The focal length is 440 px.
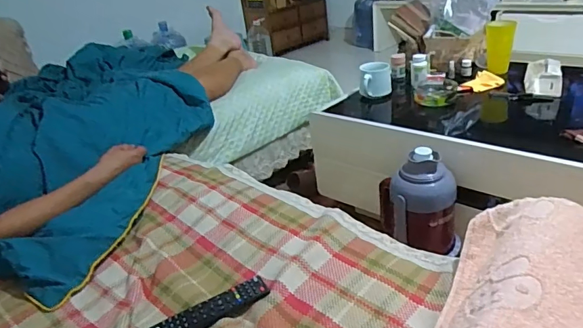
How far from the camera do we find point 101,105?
1150 mm

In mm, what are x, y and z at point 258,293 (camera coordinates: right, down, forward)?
(-48, 190, 652)

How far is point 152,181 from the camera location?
3.169ft

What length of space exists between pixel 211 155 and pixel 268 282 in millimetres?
792

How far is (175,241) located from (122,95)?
57.9 centimetres

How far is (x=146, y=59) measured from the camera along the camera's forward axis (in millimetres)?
1731

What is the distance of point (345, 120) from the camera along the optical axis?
1388 millimetres

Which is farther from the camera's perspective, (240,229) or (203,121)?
(203,121)

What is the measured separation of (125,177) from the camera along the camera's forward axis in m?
0.941

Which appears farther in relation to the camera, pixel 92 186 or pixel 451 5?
pixel 451 5

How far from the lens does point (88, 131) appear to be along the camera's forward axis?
109.0 cm

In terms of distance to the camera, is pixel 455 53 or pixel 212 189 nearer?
pixel 212 189

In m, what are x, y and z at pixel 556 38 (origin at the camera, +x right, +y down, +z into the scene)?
(1.479, -0.696, 2.402)

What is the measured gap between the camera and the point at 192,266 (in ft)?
2.481

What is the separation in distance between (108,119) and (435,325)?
92.3 centimetres

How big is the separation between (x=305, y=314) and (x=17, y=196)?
2.301 ft

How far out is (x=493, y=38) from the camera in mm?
1390

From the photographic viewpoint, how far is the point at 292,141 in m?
1.638

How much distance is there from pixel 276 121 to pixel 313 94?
0.210m

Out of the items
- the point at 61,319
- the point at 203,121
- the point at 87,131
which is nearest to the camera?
the point at 61,319

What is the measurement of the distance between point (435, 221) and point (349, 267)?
41.8 centimetres

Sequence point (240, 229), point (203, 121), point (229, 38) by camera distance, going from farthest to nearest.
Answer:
point (229, 38), point (203, 121), point (240, 229)

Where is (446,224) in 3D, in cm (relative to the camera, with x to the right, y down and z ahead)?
(37.4, 14.6, 104.9)
